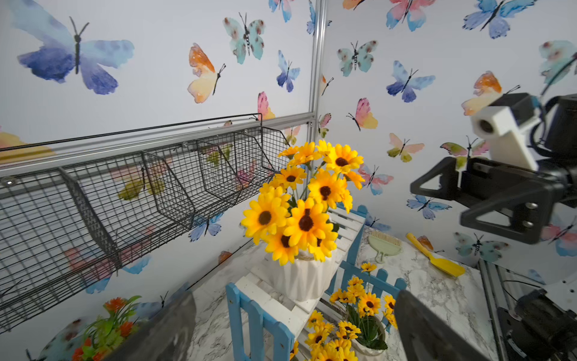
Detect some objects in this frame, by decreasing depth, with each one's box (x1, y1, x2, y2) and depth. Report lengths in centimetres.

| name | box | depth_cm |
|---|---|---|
| yellow plastic shovel | [406, 233, 466, 277] | 66.6 |
| yellow artificial sunflower | [359, 293, 381, 316] | 36.3 |
| yellow artificial sunflower | [338, 321, 361, 334] | 34.3 |
| yellow artificial sunflower | [275, 166, 307, 190] | 25.0 |
| white and blue wooden stand | [226, 207, 406, 361] | 23.3 |
| yellow artificial sunflower | [308, 169, 347, 209] | 21.1 |
| yellow artificial sunflower | [324, 144, 363, 174] | 20.0 |
| yellow artificial sunflower | [308, 224, 338, 262] | 18.9 |
| yellow artificial sunflower | [262, 227, 299, 266] | 18.2 |
| yellow artificial sunflower | [284, 198, 332, 250] | 16.7 |
| yellow artificial sunflower | [241, 191, 288, 245] | 16.5 |

